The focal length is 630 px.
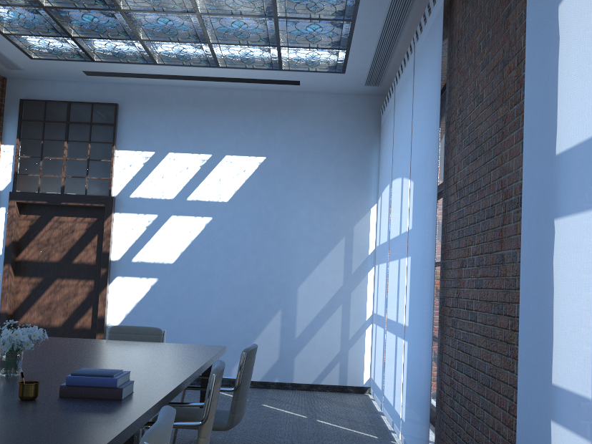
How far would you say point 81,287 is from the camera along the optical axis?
8.50 meters

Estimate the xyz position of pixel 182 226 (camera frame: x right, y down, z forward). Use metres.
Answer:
(-1.52, 0.06, 8.51)

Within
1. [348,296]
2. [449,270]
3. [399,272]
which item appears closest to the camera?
[449,270]

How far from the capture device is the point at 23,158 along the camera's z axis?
8574 millimetres

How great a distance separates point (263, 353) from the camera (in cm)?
834

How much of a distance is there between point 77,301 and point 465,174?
20.0 feet

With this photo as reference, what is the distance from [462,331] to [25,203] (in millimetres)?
6684

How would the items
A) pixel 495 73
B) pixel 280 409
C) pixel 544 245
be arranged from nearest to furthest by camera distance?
pixel 544 245 < pixel 495 73 < pixel 280 409

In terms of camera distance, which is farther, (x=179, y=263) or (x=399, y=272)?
(x=179, y=263)

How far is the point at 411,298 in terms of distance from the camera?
18.0 ft

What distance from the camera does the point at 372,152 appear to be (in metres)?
8.59

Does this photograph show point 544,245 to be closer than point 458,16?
Yes

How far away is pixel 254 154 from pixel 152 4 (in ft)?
9.20

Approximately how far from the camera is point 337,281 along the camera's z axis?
8.42 m

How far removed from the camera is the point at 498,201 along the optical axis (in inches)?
134

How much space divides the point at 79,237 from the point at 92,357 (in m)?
4.48

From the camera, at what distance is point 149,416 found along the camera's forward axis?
2.78m

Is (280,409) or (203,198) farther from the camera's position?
(203,198)

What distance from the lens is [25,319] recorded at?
8.47m

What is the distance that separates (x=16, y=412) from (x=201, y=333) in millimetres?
5829

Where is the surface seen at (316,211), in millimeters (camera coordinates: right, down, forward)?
(269, -138, 8518)

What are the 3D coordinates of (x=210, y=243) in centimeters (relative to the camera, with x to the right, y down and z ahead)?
(-115, 29, 849)

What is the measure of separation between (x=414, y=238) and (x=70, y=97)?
5.52 metres
